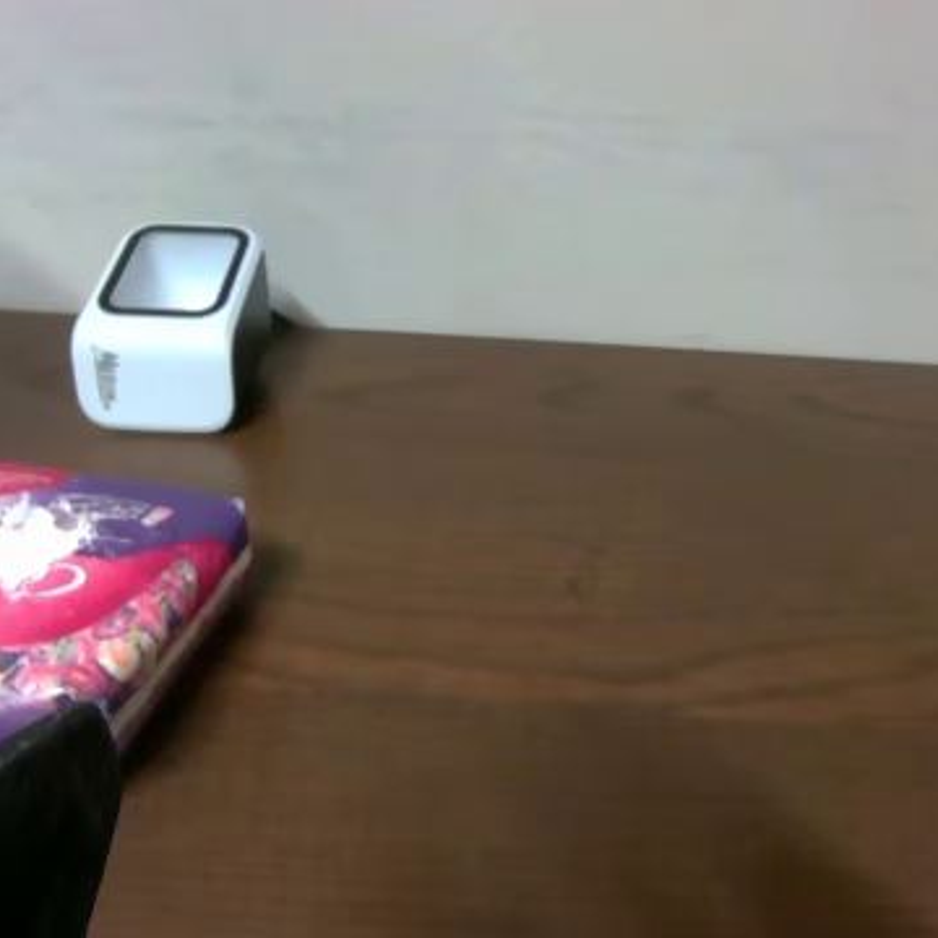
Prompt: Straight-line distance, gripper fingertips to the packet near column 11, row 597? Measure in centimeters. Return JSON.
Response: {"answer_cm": 24.7}

